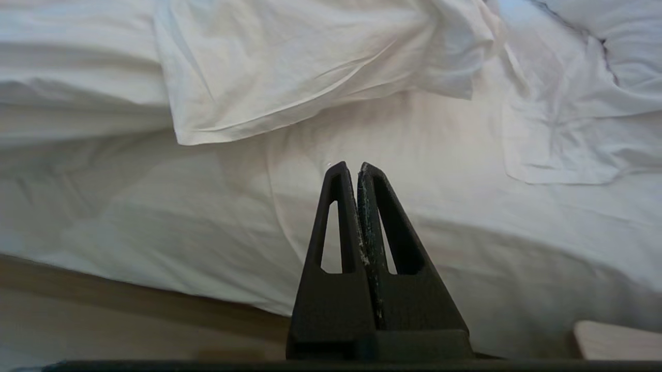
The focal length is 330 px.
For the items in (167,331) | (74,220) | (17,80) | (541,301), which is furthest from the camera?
(167,331)

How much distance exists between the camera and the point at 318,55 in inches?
14.19

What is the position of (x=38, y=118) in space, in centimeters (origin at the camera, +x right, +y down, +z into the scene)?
(-28.0, -6.5, 31.4)

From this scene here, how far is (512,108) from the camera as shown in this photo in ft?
1.643

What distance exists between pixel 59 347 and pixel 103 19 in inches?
30.90

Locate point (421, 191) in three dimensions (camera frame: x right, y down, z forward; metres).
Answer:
(0.102, 0.005, 0.389)

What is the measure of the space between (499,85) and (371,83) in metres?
0.282

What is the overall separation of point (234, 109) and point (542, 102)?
1.484 feet

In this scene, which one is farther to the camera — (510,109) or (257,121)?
(510,109)

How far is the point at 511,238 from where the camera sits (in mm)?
363

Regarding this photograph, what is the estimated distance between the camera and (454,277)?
1.281 feet

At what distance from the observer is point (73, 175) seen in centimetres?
43.4

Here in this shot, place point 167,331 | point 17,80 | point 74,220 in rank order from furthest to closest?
point 167,331, point 74,220, point 17,80

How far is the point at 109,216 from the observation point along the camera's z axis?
1.504 feet

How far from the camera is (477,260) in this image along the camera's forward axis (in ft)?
1.236

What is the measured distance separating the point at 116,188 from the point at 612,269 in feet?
1.937

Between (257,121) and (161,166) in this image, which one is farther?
(161,166)

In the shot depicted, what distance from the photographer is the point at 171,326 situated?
77.4cm

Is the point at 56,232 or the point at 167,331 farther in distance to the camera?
the point at 167,331

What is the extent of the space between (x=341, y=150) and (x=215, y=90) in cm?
16.0

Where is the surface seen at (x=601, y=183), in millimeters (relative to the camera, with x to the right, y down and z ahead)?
(311, -4, 384)

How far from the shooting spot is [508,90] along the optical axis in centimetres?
53.9

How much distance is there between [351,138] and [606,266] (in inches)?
12.26
